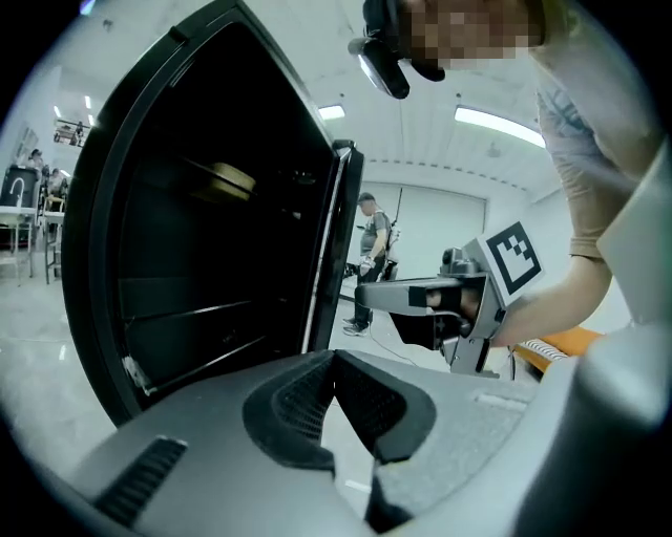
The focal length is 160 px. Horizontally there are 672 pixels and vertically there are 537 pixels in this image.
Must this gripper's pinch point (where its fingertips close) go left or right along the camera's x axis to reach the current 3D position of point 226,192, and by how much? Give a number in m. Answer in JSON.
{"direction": "left", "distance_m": 0.217}

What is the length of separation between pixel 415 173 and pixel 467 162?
1.005 metres

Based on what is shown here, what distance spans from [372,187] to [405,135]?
131.7 centimetres

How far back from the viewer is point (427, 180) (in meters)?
2.583

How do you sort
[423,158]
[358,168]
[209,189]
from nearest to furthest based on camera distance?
1. [209,189]
2. [358,168]
3. [423,158]

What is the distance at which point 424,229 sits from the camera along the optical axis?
2.829m

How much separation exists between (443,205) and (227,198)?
354.6cm

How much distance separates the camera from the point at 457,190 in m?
2.396

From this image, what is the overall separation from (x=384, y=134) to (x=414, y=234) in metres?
1.881

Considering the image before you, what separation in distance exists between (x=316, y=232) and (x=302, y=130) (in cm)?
20.6

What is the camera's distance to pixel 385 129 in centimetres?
190.8

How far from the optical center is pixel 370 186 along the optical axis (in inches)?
125.44

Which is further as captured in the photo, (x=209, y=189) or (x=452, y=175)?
(x=452, y=175)

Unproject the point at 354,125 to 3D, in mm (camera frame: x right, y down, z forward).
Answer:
(305, -2256, 1967)

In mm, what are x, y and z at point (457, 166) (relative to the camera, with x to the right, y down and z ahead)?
(2242, -1890, 2170)

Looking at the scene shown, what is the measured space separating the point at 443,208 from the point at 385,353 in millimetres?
2911

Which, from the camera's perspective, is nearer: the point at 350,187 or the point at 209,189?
the point at 209,189

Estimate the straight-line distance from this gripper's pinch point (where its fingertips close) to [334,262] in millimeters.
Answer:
248

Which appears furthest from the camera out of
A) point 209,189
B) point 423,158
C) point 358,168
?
point 423,158

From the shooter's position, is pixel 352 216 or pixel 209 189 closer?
pixel 209 189

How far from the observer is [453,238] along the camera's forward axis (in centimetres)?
262.2

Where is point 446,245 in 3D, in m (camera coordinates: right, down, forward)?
(2.158, -0.446, 2.675)

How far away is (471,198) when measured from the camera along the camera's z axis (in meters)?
2.421

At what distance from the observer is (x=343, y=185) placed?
0.336 meters

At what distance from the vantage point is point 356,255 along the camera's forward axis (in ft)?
10.964

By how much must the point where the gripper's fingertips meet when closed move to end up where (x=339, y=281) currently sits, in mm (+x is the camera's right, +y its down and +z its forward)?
(3, -25, 244)
